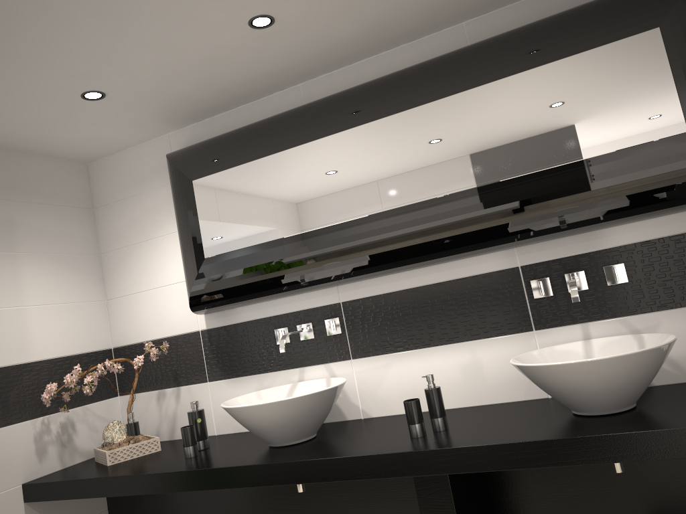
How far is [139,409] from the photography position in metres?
3.36

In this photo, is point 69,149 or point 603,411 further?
point 69,149

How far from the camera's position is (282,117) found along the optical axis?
2.81m

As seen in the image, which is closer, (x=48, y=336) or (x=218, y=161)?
(x=218, y=161)

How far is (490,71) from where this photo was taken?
2364 millimetres

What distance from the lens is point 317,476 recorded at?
216 cm

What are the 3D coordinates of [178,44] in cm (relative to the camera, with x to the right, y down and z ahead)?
(-66, -78, 239)

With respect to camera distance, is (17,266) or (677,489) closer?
(677,489)

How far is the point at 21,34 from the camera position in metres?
2.11

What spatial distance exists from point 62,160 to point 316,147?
1699 mm

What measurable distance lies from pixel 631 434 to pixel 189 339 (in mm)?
2254

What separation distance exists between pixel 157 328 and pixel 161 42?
1.65 metres

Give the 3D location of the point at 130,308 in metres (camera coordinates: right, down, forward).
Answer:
(-1.23, 0.41, 3.42)

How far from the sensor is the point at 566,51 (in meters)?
2.25

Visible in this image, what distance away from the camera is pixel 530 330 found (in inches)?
98.5

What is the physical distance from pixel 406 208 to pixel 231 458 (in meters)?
1.27

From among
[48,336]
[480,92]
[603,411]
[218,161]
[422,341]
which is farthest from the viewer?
[48,336]

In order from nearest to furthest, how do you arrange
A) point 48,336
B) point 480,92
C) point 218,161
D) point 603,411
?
point 603,411 → point 480,92 → point 218,161 → point 48,336

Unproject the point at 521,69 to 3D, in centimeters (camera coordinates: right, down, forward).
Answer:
(70, -66, 231)

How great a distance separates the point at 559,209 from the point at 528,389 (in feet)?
2.57

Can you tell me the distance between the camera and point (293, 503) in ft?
8.95

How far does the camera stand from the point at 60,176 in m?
3.41

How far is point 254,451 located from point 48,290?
149 cm
